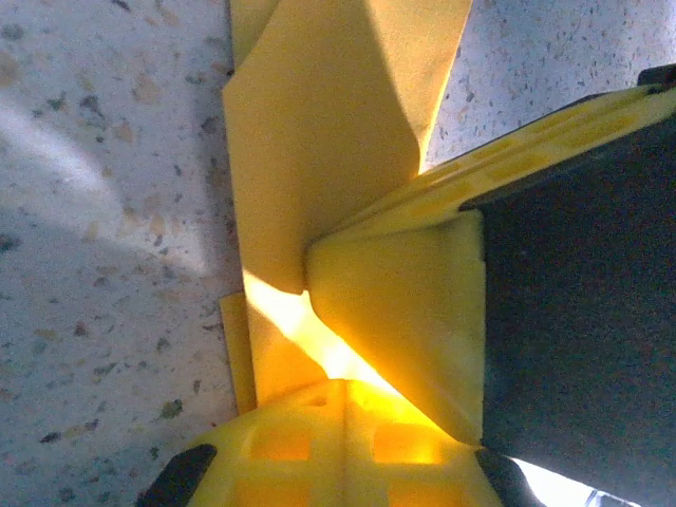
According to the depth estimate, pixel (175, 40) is 6.0 cm from the camera.
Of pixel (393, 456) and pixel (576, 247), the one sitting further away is pixel (393, 456).
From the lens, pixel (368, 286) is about 6.6 cm away.
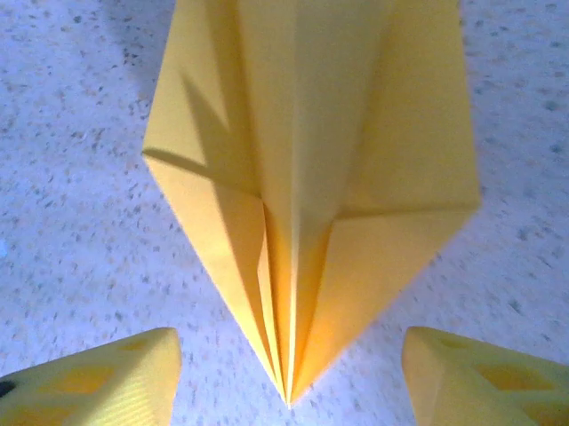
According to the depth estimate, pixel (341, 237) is 14.2 cm from the camera.
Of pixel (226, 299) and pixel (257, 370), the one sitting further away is pixel (257, 370).
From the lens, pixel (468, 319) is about 15.6 cm away.
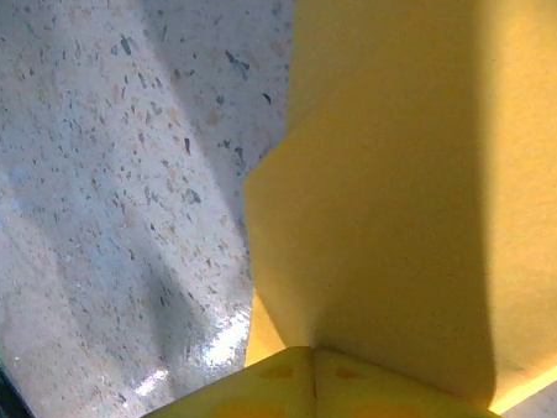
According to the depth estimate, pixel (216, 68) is 9.1 cm from the camera.
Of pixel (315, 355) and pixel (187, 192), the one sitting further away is pixel (187, 192).
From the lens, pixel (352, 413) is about 6.7 cm away.
